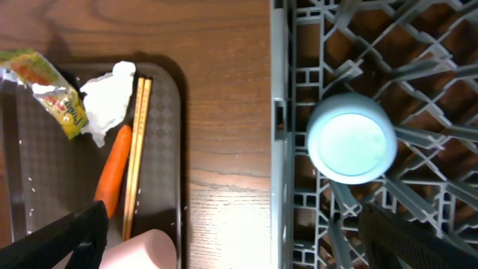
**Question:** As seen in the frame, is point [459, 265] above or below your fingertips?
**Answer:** below

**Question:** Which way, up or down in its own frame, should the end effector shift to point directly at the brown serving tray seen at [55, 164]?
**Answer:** down

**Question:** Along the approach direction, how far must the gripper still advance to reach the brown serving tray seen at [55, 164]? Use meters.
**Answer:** 0.238 meters

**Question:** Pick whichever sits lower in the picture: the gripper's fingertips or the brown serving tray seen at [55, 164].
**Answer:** the gripper's fingertips

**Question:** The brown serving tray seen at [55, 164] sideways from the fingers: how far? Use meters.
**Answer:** left: 0.276 meters

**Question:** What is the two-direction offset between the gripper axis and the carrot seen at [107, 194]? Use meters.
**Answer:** left: 0.172 meters, down: 0.134 meters

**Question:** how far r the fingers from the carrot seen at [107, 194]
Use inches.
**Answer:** 11.2 inches

